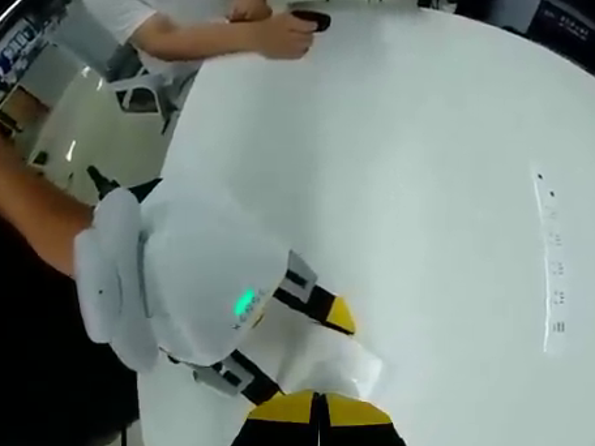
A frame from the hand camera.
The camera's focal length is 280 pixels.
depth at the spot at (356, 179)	340mm
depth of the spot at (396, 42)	425mm
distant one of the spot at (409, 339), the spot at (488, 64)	the spot at (488, 64)
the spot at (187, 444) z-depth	260mm
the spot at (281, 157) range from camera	367mm
